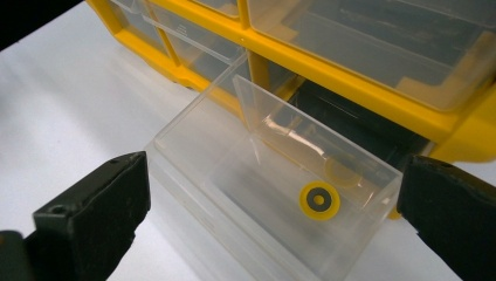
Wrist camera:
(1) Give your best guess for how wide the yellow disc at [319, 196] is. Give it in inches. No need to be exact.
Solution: 1 inch.
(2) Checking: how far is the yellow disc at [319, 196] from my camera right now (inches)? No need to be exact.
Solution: 7 inches.
